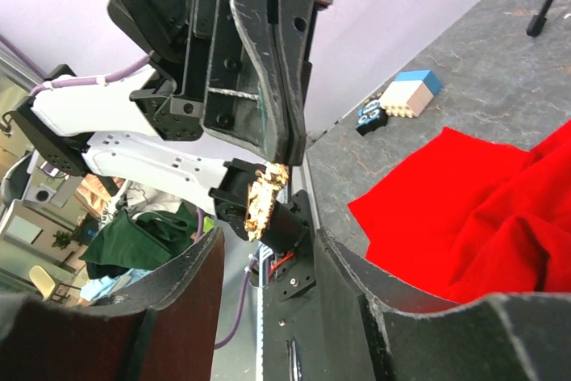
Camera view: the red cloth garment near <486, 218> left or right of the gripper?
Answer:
Right!
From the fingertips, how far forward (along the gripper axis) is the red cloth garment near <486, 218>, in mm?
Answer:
The red cloth garment near <486, 218> is 87 mm ahead.
